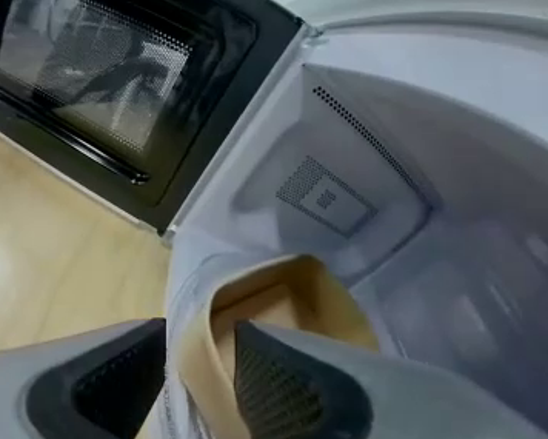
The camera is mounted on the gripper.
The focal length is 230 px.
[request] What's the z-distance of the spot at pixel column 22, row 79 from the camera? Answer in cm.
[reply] Roughly 12.8 centimeters from the viewpoint.
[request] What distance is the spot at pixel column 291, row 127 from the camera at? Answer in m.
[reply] The depth is 0.188 meters.
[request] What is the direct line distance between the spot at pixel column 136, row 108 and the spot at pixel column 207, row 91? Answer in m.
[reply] approx 0.072 meters
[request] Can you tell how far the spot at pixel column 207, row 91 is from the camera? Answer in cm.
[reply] That's 17.3 centimeters.
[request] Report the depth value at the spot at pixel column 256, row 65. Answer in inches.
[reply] Maybe 6.3 inches.
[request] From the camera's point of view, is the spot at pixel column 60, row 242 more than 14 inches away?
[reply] no
